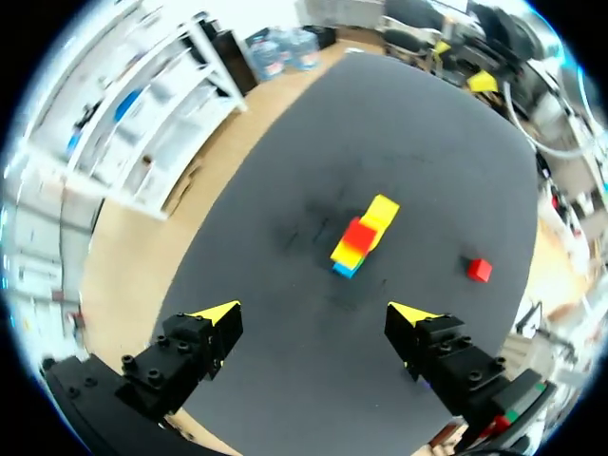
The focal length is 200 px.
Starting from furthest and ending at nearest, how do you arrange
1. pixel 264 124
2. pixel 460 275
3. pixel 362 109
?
pixel 264 124 > pixel 362 109 > pixel 460 275

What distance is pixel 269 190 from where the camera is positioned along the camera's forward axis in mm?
362

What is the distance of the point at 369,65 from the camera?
42.4cm

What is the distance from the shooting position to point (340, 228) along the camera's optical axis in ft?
1.068

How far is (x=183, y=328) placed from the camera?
6.2cm

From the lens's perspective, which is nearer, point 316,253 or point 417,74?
point 316,253

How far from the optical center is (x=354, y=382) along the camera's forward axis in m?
0.259

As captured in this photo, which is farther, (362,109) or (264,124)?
(264,124)

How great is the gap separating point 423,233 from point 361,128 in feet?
0.792

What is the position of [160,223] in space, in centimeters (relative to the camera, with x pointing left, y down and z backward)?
(124.4, -6.9, -128.1)

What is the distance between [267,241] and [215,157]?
1.311 metres

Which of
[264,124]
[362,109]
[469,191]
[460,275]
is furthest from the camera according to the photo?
[264,124]

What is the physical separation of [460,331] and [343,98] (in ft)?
1.617

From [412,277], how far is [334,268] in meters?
0.130

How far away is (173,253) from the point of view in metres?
1.198

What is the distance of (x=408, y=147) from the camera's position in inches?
13.47

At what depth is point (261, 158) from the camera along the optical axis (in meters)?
0.383

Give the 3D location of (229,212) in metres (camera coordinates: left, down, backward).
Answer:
(0.162, -0.039, -0.364)

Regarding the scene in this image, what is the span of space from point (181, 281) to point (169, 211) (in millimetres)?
1237

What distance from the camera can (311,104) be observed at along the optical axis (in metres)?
0.402

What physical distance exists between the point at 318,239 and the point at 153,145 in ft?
5.818

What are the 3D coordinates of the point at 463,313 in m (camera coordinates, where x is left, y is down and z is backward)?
(-0.263, 0.143, -0.256)
